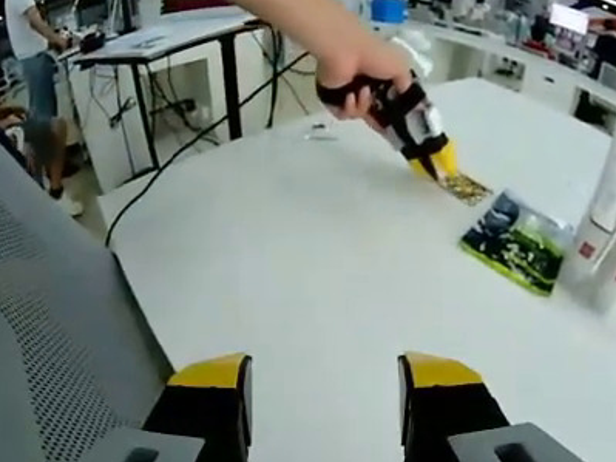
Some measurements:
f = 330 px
Point <561, 28> further away than point <186, 212>?
A. Yes
B. No
A. Yes
Which is farther away in this picture, point <263, 272> or point <122, 163>?
A. point <122, 163>
B. point <263, 272>
A. point <122, 163>
What's the range from the camera to point <459, 67>?
A. 128.3cm
B. 260.7cm
B. 260.7cm
Which is closer: point <155, 246>, point <260, 195>?
A. point <260, 195>
B. point <155, 246>
B. point <155, 246>
Point <186, 212> is how far from point <122, 163>?
A. 294.8cm
B. 973.5cm
C. 162.2cm
D. 535.7cm
C. 162.2cm
How far does point <155, 246> sit from point <263, 272>?
A. 19.3cm
B. 12.4cm
B. 12.4cm
